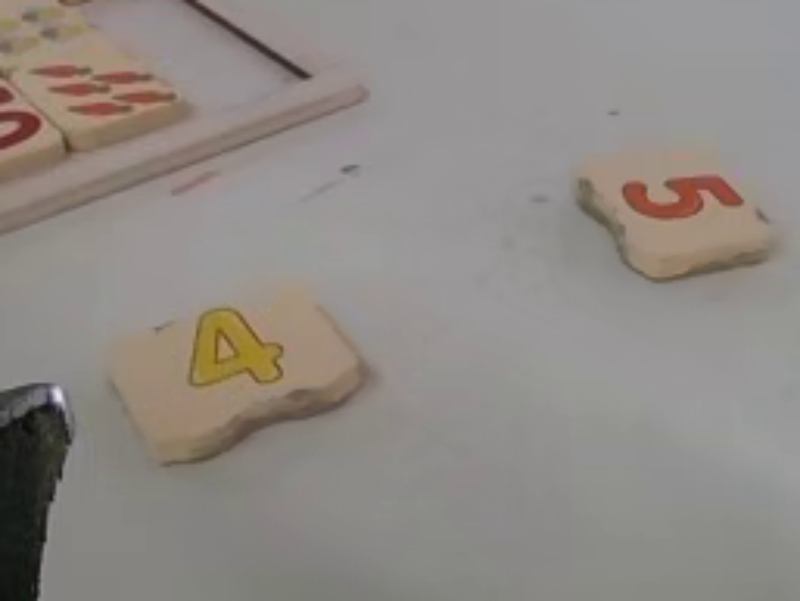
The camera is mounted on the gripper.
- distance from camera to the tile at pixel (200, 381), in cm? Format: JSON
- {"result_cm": 19.2}
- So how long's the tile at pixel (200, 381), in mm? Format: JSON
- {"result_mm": 37}
